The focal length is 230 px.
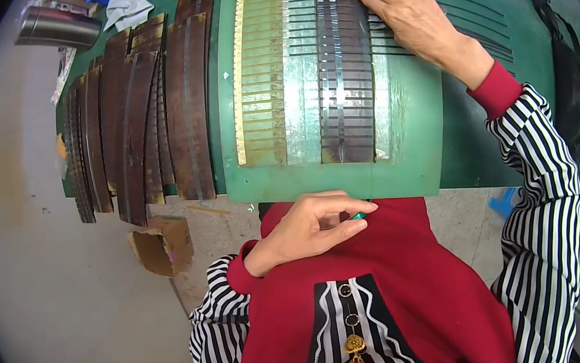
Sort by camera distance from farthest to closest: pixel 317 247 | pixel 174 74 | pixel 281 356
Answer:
pixel 174 74
pixel 317 247
pixel 281 356

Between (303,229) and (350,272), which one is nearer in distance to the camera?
(350,272)

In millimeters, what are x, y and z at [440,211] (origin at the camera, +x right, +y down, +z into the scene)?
(779, 156, 1022)

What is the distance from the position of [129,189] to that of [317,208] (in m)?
0.290

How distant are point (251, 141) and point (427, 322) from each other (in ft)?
0.896

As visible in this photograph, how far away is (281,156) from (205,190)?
0.118 metres

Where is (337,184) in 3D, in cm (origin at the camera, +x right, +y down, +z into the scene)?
(6.2, 0.4, 29.6)

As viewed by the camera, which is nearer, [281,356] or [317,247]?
[281,356]

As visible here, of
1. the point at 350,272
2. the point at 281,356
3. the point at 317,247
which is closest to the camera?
the point at 281,356

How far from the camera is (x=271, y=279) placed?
0.796ft

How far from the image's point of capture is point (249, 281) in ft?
0.888

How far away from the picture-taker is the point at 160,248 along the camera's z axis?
962 mm

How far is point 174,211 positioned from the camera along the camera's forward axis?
1.165m

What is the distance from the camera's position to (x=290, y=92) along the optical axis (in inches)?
10.75

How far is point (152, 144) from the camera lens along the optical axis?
29.0cm

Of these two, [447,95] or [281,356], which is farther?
[447,95]

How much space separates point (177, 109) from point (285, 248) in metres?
0.232

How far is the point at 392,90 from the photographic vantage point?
0.256 metres

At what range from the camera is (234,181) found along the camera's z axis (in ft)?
1.007

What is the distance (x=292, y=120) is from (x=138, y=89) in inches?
9.16

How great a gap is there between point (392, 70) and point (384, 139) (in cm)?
9.2

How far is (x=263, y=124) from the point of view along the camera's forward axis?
0.281 meters

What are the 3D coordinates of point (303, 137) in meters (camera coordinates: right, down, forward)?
(0.017, -0.054, 0.285)
